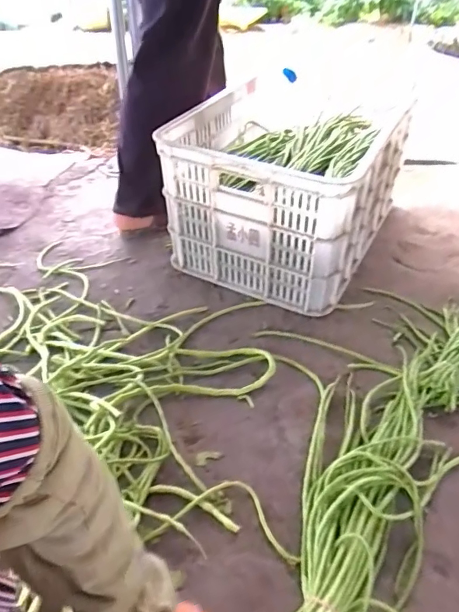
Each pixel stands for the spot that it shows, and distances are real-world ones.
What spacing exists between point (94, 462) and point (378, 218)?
3.550 ft

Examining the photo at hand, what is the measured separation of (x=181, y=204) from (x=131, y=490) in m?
0.577

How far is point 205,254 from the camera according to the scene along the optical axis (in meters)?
1.041

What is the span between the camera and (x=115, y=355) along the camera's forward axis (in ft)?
2.982

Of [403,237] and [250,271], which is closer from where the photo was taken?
[250,271]

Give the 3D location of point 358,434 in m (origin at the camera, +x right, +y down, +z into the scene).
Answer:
(0.208, 0.208, 0.750)

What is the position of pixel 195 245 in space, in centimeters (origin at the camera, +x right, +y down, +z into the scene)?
(-7.5, -13.5, 103.8)

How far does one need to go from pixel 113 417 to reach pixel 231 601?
1.086ft

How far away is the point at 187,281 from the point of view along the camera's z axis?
1.113 metres

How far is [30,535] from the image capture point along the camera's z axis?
0.296 meters

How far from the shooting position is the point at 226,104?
108.8 cm

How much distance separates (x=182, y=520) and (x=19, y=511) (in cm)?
41.4

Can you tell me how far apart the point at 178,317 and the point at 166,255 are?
239mm

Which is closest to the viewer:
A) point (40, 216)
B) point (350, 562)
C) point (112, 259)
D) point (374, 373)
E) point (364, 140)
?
point (350, 562)

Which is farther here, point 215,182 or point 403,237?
point 403,237

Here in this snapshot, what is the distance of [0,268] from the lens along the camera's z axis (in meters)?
1.150

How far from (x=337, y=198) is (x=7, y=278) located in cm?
80.9

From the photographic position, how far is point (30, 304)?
40.46 inches

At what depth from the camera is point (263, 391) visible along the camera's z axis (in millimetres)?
835

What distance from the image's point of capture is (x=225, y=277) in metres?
1.060

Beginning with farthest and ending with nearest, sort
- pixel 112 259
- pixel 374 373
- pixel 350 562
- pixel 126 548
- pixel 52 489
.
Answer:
pixel 112 259
pixel 374 373
pixel 350 562
pixel 126 548
pixel 52 489

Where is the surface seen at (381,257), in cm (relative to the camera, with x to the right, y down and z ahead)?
(37.9, -12.2, 116.1)

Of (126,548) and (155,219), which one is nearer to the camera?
(126,548)
